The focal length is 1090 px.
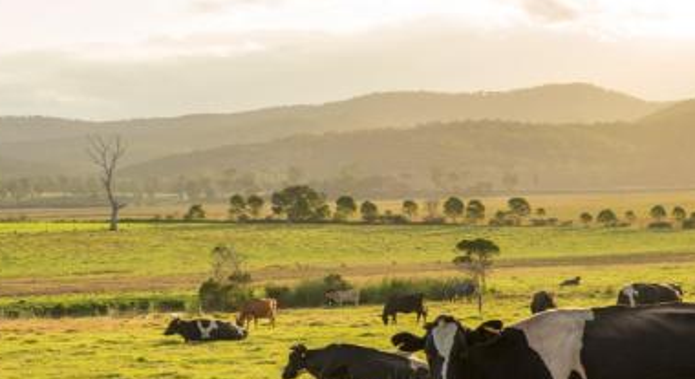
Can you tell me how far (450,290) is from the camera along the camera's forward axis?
2377 inches

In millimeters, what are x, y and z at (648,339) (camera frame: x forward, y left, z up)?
(10176, -2673, -1359)

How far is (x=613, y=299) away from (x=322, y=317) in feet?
46.0

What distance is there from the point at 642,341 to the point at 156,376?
18.4 meters

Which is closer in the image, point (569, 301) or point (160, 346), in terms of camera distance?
point (160, 346)

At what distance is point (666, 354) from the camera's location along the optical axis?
10.1 m

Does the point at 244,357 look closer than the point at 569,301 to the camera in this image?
Yes

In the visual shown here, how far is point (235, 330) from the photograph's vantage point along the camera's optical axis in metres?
38.9

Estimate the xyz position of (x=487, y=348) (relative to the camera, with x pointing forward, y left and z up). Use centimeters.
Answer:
(1084, -135, -156)

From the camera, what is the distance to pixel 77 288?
232ft

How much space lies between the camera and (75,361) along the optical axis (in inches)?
1196

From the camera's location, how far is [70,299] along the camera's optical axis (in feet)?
200

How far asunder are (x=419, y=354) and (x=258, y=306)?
66.7ft

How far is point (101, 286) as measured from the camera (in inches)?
2789

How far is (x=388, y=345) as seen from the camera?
106ft

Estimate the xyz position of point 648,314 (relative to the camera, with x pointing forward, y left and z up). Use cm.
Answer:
(1051, -276, -117)

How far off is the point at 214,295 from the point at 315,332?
1756cm

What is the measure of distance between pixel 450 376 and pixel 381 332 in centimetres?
2709

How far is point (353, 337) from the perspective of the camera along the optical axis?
35641 millimetres

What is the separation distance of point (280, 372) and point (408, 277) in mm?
47550
